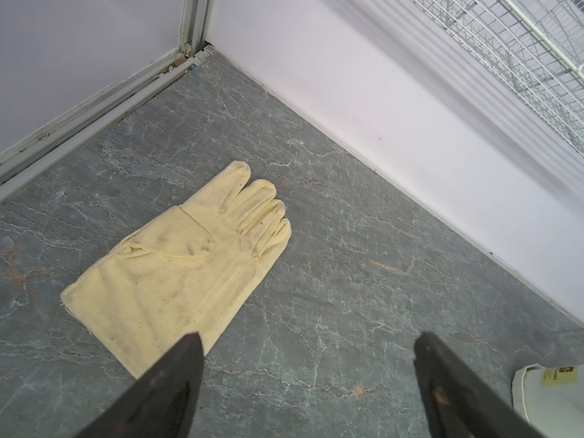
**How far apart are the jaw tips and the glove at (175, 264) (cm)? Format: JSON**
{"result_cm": 23.8}

